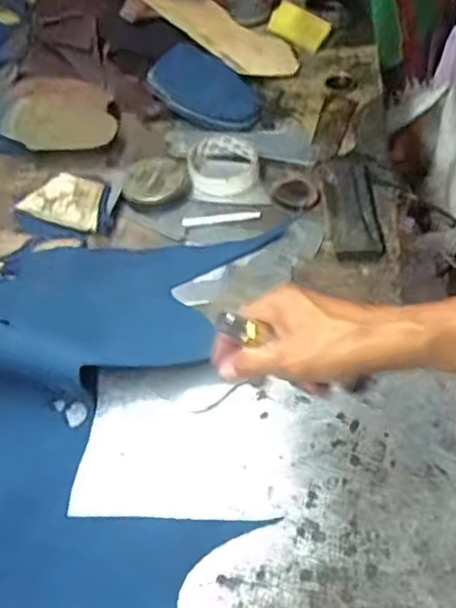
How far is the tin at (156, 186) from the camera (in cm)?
77.6
